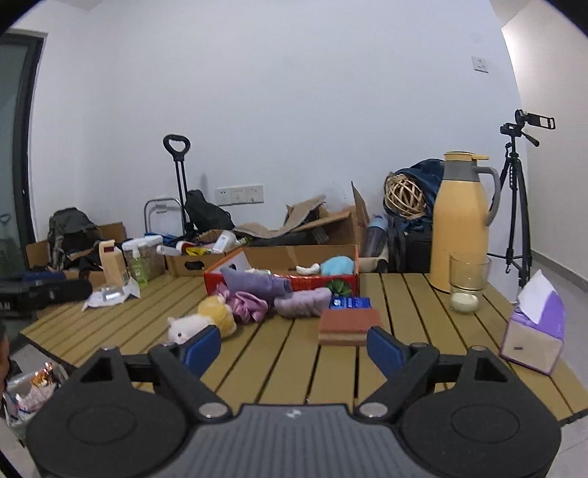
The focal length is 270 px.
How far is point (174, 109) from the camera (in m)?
1.23
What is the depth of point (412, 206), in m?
1.00
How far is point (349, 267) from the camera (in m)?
0.66
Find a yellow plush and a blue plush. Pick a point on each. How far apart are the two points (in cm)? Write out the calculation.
Yellow plush: pixel (213, 307), depth ~ 43.9 cm
Blue plush: pixel (340, 264), depth ~ 67.2 cm
Offset in the image plane ~ 25.8 cm
Depth offset = 67.2 - 43.9 = 23.3 cm
Distance = sqrt(offset in the image plane**2 + depth offset**2) = sqrt(25.8**2 + 23.3**2) = 34.8 cm
